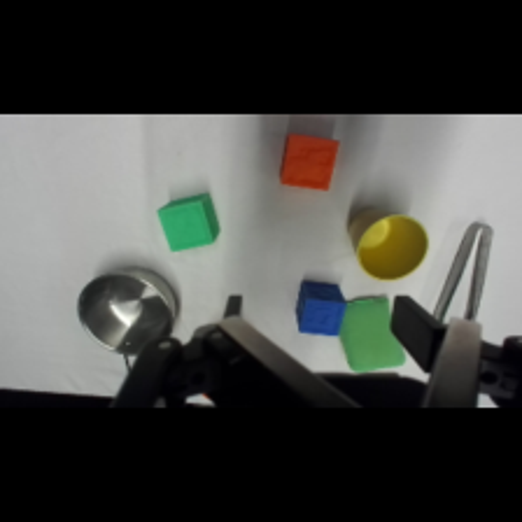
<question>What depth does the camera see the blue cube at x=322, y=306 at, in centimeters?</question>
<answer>About 38.7 centimeters</answer>
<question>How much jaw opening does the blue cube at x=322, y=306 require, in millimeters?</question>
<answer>About 61 millimeters</answer>
